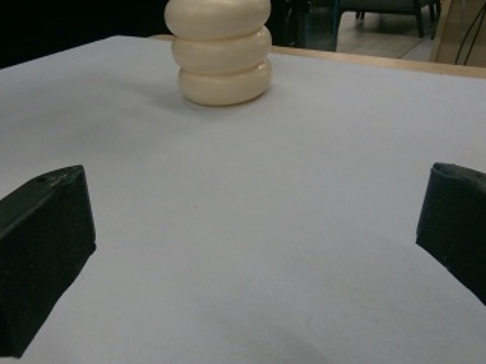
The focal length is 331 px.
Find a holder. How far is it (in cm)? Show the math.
Position in the image: (222, 49)
Opposite edges: (172, 53), (269, 53)
Size in pixels = 269 - 172 = 97 px
Real size ≈ 9.6 cm
Distance = focal length * real size / size in pixels = 331 * 9.6 / 97 = 32.8 cm
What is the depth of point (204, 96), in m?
0.33
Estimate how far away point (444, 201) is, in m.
0.09
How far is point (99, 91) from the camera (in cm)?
42.1
